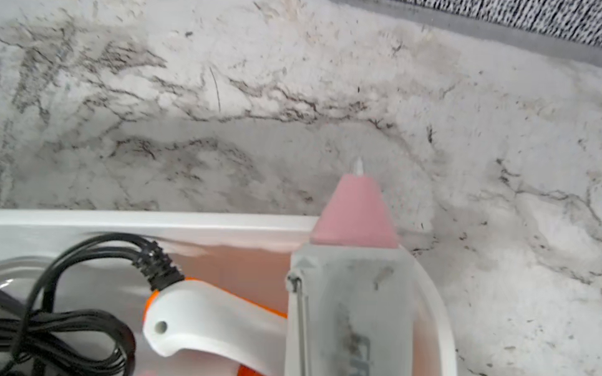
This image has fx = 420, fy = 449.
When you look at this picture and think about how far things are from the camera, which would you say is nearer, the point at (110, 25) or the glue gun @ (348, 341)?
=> The glue gun @ (348, 341).
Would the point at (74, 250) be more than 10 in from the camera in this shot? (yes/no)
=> No
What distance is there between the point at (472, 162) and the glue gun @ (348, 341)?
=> Best guess: 14.5 cm.
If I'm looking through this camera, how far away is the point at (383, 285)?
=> Roughly 12.5 cm from the viewpoint.
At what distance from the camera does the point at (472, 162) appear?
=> It's about 22.7 cm away.
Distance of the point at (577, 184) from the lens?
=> I'd say 21.6 cm.
